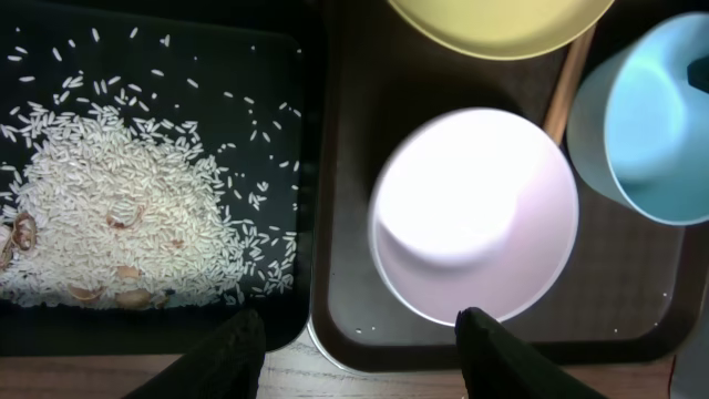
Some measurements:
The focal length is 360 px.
Operator: Could you tell me the side and height adjustment to line the gripper up with the yellow plate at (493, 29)? Roughly is fine.
Robot: Right by 9 cm, up by 7 cm.
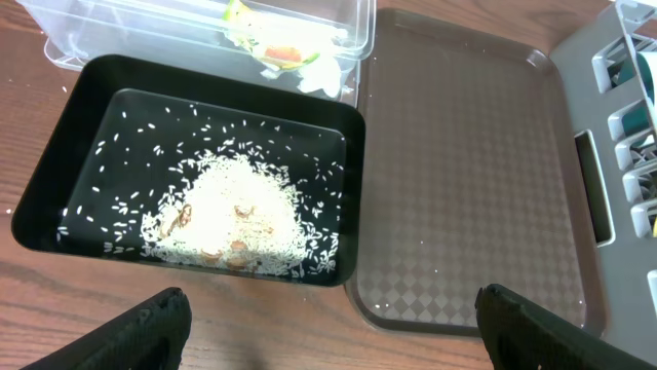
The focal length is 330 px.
Operator: Could you tell me the side and height adjustment to line the gripper up with the black tray at (133, 93)? Roughly is fine.
Robot: Left by 20 cm, up by 1 cm.
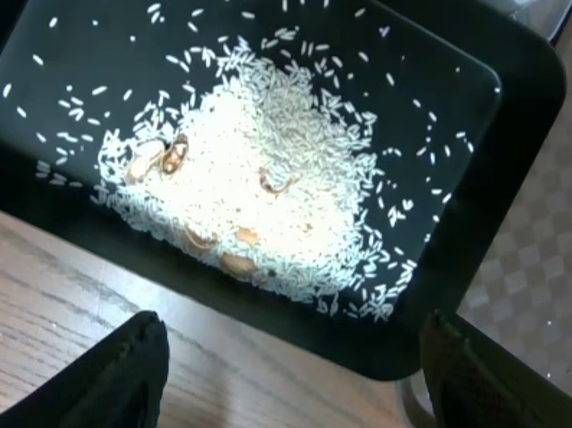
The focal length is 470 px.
Operator: Could you tell me the side and height adjustment to line the gripper up with the black tray at (375, 348)? Roughly is fine.
Robot: Right by 5 cm, down by 13 cm.
